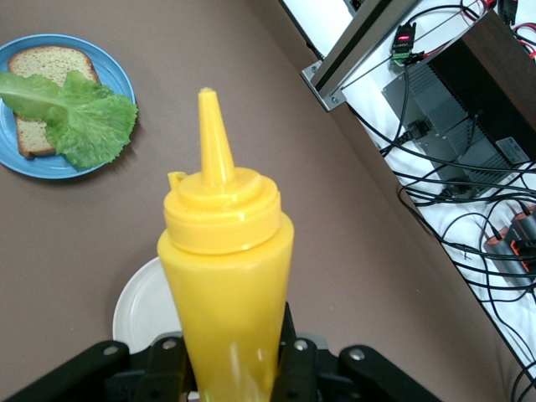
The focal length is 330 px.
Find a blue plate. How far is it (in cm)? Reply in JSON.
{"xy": [54, 167], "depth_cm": 43.4}
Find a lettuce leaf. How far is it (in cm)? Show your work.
Pixel: (90, 121)
Endpoints: (47, 139), (82, 74)
Size in the image = √((82 - 47)² + (139 - 74)²) = 74 px
Real size ≈ 9.6 cm
Depth = focal length · real size / size in the image = 330 · 9.6 / 74 = 42.8 cm
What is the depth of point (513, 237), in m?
0.57
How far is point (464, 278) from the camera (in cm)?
55.8
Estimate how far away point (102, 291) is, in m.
0.44
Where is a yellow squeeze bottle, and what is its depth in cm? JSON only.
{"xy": [226, 242], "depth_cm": 8.7}
